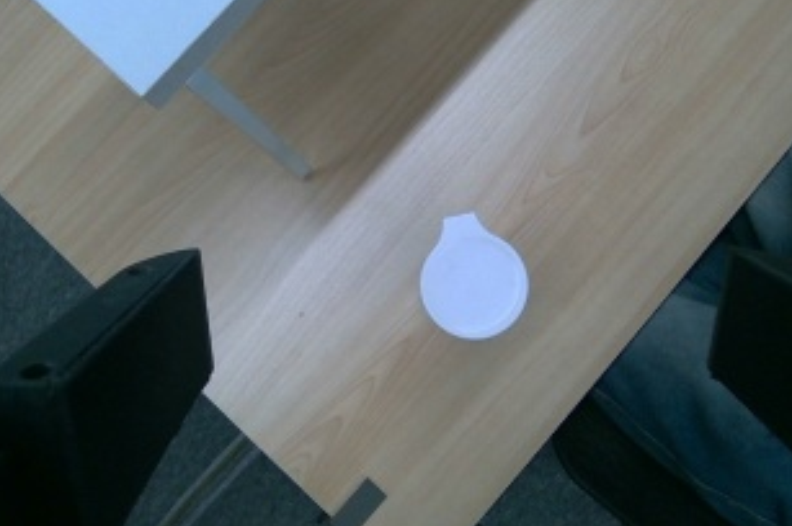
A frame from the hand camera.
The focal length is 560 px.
How far into the scene is the round white lid at 473,279, counting from the camera, in cm?
Answer:
About 32.8 cm
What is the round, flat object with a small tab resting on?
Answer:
A wooden tabletop
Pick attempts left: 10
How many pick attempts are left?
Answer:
10 pick attempts
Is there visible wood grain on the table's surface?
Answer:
Yes, the table's surface shows wood grain.
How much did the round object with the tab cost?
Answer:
Can't tell from the photo
How much is the width of the round white lid at 473,279, in cm?
Answer:
About 6.3 cm
